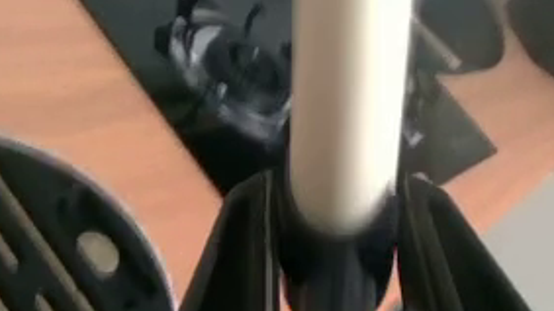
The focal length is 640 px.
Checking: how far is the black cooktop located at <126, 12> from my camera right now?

74.4 centimeters.

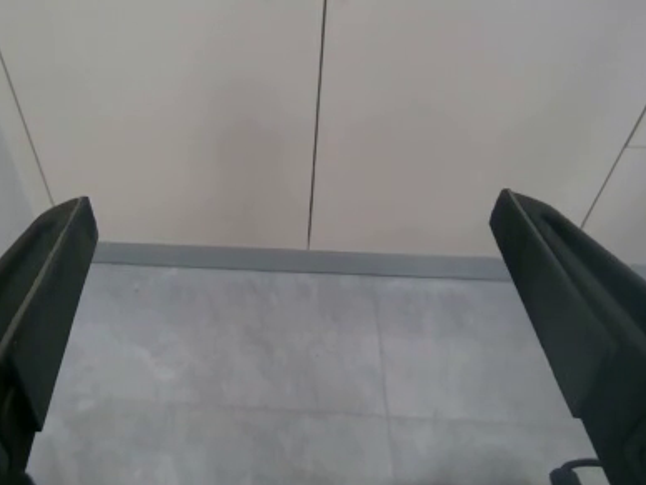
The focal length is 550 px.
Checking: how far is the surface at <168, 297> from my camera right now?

92.3 centimeters.

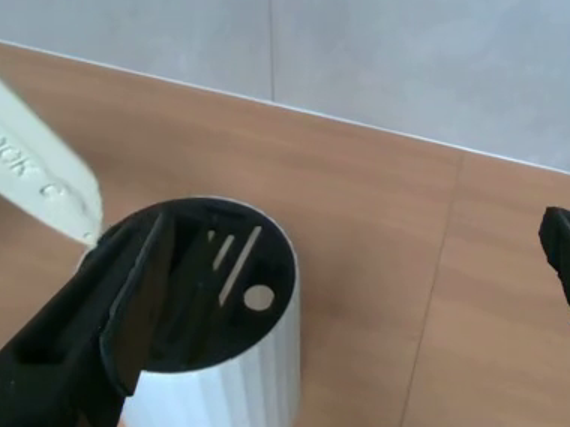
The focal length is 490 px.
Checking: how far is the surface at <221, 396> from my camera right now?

30.3 centimeters.

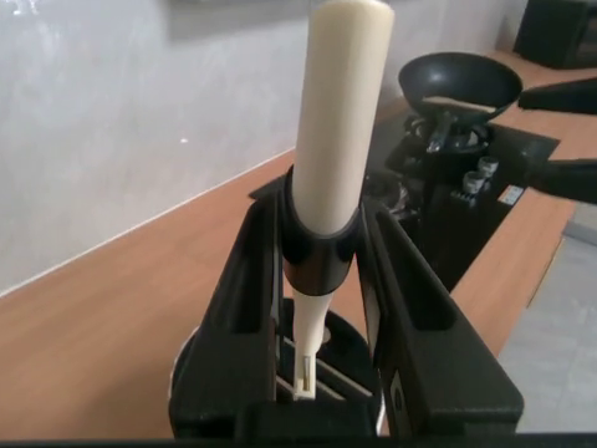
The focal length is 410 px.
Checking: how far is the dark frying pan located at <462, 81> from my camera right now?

114.6 centimeters.

